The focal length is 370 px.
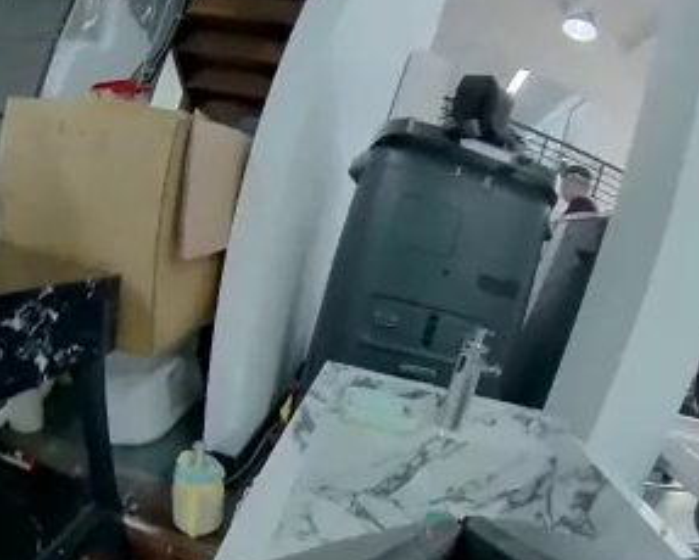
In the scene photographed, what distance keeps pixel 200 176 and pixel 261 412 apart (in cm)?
66.7

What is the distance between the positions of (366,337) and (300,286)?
0.365 m

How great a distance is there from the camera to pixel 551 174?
0.824m

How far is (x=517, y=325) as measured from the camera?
904 mm

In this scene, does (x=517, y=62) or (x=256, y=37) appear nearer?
(x=256, y=37)

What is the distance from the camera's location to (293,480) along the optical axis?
294 mm

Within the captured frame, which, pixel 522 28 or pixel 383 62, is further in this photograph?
pixel 522 28

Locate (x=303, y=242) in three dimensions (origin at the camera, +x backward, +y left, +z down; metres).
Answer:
(-1.112, 0.135, -0.110)

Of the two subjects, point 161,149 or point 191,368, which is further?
point 191,368

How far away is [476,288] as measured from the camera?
89.3 centimetres

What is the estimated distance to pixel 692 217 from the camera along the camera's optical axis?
20.30 inches

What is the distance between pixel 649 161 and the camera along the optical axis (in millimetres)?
633

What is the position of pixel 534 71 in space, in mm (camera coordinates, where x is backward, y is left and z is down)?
(-4764, -2506, -3221)

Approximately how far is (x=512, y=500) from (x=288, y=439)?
0.414 meters

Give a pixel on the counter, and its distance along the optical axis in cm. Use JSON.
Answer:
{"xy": [393, 463], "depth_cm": 51.8}

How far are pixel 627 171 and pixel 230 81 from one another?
7.749 ft

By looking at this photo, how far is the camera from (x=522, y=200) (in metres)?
0.878

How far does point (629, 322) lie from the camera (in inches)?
22.40
